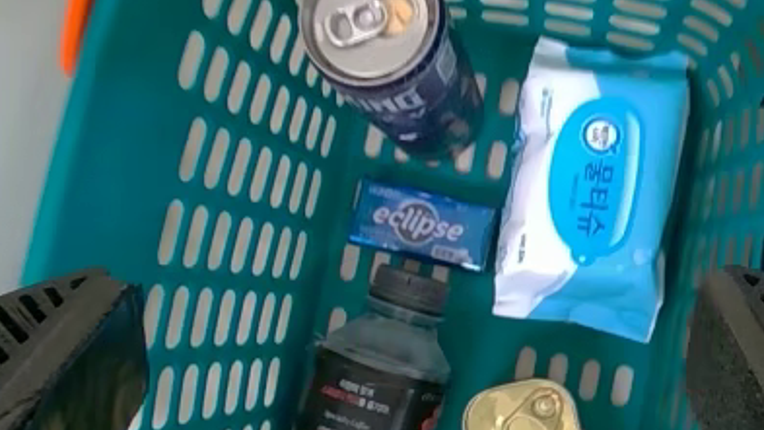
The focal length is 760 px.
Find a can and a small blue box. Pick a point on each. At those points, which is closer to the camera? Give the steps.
Can: at (376, 24), depth ≈ 28.5 cm
Small blue box: at (397, 218), depth ≈ 41.1 cm
Comparison: 28.5 < 41.1
Closer: can
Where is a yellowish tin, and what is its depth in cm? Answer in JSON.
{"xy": [521, 429], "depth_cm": 36.9}
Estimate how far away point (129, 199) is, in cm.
26.6
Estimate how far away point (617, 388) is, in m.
0.412
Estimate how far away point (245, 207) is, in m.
0.345
